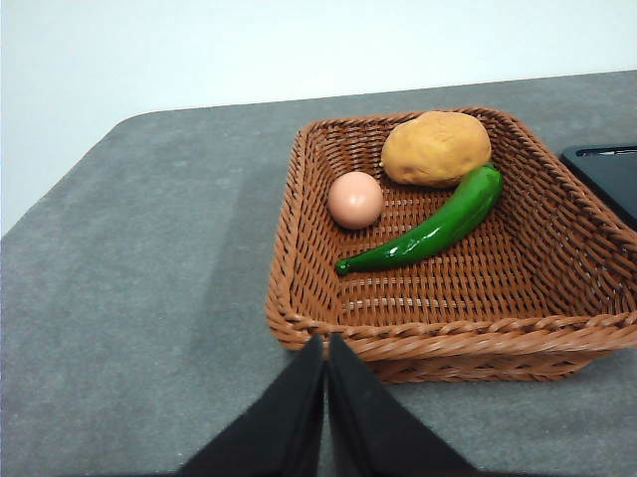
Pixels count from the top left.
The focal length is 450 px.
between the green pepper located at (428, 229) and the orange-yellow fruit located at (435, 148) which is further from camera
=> The orange-yellow fruit is further away.
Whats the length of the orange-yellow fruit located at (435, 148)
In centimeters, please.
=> I make the orange-yellow fruit located at (435, 148) about 9.0 centimeters.
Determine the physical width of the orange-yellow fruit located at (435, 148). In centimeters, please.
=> The orange-yellow fruit located at (435, 148): about 6.3 centimeters.
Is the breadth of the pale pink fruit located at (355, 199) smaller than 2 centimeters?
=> no
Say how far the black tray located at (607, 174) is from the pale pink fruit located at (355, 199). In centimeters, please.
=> I'd say 25.2 centimeters.
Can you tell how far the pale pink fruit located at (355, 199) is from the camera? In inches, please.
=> Maybe 13.0 inches.
